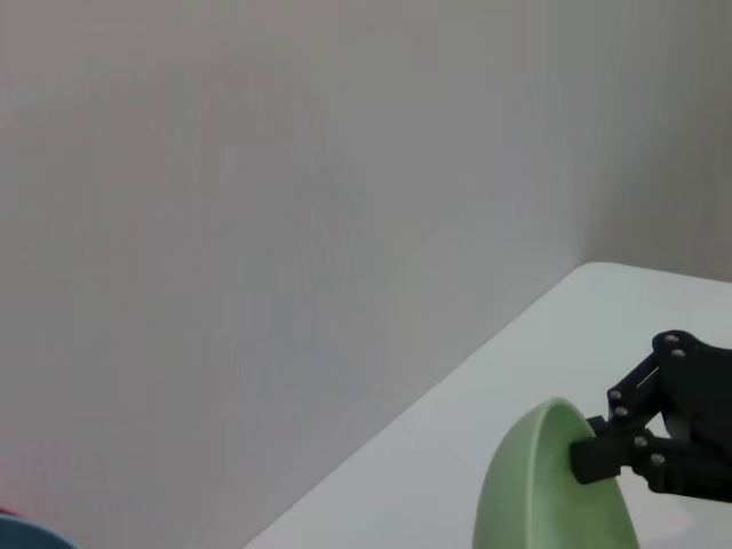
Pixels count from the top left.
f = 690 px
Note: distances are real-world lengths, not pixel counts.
> Say how far pixel (190, 316) is from pixel (654, 249). Reply in plain English.
The distance is about 753 millimetres.
> How far away does pixel (654, 249) sit from the point where this was shot? Reply in plain English.
991 millimetres, roughly.
> How far away does pixel (320, 245) sit from the point where this was shot? Reply in plain English.
Around 525 millimetres.
> Depth reading at pixel (161, 277)? Reply in plain English.
About 435 millimetres.
> Estimate the camera's range to pixel (416, 101). Reply in plain English.
561 millimetres, roughly.
